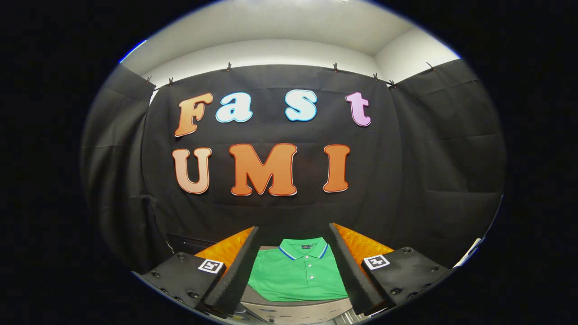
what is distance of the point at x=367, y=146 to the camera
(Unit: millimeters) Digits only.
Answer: 796
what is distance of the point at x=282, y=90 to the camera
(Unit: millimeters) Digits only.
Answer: 750
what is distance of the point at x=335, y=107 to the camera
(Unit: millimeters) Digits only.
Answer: 775
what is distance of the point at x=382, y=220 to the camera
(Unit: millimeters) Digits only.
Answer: 807
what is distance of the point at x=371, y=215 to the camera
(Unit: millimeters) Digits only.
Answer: 798
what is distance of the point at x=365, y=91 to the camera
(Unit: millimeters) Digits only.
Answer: 799
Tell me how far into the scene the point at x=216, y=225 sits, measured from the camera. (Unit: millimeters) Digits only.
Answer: 735
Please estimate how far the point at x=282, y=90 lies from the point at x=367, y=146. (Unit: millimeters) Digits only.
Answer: 640
